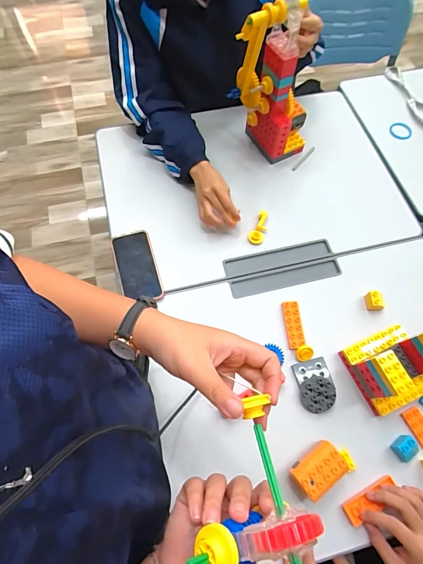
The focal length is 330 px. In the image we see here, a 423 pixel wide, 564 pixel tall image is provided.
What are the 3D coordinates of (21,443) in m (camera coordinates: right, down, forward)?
(-0.105, 0.089, 0.181)

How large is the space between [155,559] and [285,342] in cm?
41.2

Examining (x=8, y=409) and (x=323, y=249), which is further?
(x=323, y=249)

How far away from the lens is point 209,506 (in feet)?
0.851

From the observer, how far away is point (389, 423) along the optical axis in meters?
0.581

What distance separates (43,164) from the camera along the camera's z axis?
1.533 metres

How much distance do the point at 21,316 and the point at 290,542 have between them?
0.225m

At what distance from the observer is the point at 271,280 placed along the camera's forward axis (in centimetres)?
68.7

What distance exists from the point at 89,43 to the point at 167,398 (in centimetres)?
202.0

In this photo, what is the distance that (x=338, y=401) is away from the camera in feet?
1.961

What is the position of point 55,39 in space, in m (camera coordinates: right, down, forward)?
(-0.874, -1.356, 1.837)

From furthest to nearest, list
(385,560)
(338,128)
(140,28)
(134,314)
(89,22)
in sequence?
1. (89,22)
2. (338,128)
3. (140,28)
4. (385,560)
5. (134,314)

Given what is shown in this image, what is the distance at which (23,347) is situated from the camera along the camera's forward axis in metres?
0.192

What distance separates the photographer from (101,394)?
30.2cm

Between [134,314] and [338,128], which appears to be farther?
[338,128]

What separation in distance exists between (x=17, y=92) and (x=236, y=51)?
1527 mm

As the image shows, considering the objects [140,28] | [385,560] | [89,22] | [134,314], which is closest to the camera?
[134,314]

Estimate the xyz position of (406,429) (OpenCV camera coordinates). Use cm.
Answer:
(34.1, 25.7, 57.4)

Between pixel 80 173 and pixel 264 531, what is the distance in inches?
63.22

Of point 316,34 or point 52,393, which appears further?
point 316,34

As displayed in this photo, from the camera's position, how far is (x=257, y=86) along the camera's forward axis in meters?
0.649

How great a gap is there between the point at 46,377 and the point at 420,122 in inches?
38.24

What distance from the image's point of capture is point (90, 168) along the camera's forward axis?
1526mm
